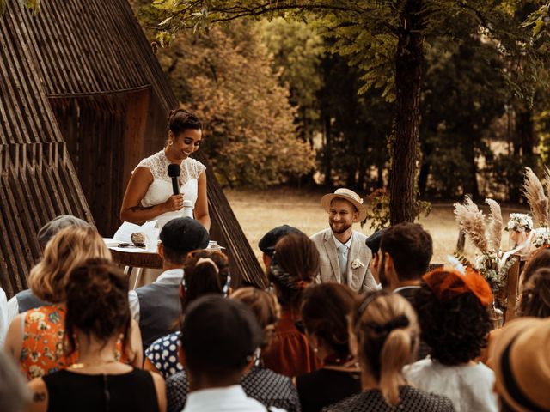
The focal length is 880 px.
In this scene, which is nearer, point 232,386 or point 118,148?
point 232,386

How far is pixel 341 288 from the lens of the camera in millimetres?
3816

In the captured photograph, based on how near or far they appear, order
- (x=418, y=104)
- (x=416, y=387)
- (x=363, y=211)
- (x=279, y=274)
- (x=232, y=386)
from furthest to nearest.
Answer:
(x=418, y=104)
(x=363, y=211)
(x=279, y=274)
(x=416, y=387)
(x=232, y=386)

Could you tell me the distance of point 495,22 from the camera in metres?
9.41

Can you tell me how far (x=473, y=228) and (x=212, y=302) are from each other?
5.58 m

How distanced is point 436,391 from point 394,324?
65 cm

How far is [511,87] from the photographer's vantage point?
376 inches

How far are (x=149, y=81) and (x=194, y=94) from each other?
17.6m

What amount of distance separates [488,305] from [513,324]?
5.38ft

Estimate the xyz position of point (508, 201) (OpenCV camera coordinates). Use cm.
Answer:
(1052, -21, 3956)

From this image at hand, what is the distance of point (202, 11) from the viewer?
7301mm

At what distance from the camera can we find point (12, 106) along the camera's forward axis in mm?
8039

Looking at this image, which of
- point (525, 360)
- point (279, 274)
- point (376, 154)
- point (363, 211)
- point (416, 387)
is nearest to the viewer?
point (525, 360)

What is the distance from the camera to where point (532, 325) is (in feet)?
7.79

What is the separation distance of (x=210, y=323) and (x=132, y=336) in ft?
3.77

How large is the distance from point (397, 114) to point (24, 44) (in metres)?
4.17

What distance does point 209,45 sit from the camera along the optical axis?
94.8 ft

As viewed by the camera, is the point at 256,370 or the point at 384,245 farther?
the point at 384,245

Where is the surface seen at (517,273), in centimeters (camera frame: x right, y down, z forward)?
(250, 69, 902)

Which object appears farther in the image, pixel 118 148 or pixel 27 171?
pixel 118 148

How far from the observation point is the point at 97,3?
412 inches

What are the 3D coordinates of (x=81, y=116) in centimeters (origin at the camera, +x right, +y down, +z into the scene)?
(-236, -110, 1070)

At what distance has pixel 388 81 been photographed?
1091 cm
